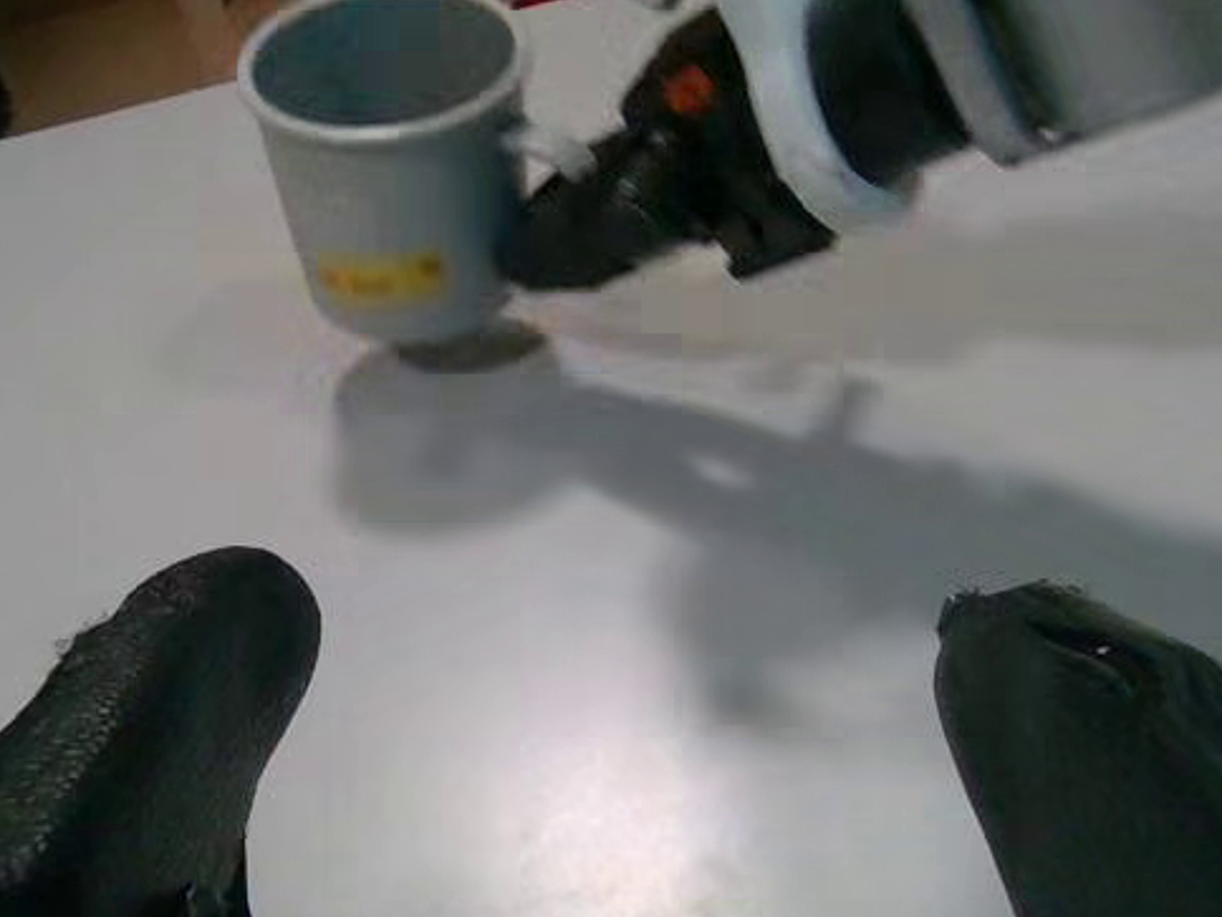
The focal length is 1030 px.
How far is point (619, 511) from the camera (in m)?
0.285
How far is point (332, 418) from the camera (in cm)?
33.2
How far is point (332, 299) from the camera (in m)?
0.327
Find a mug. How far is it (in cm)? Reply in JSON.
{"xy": [382, 160], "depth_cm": 27.6}
